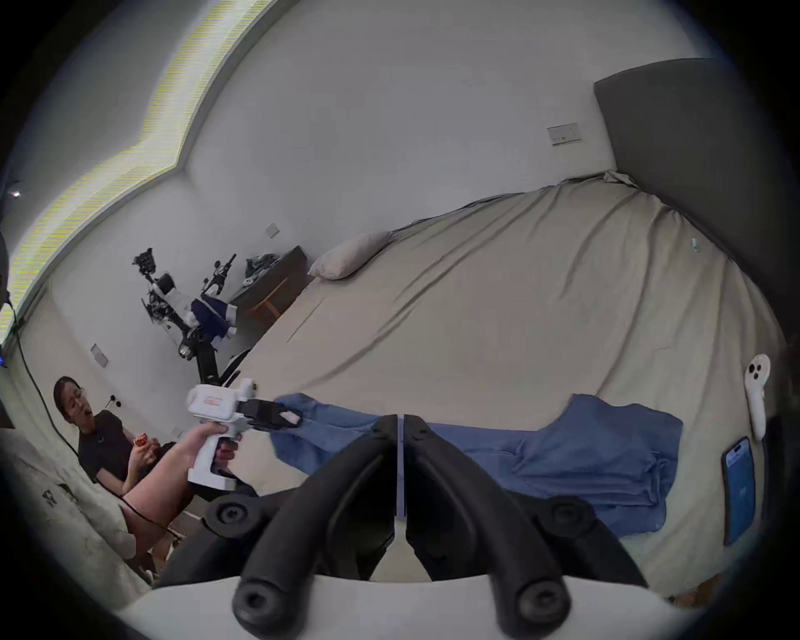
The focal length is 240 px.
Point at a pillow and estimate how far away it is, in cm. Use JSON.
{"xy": [346, 258], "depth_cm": 114.8}
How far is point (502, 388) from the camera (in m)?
0.359
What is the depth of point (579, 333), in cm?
34.7
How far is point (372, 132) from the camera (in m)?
1.068
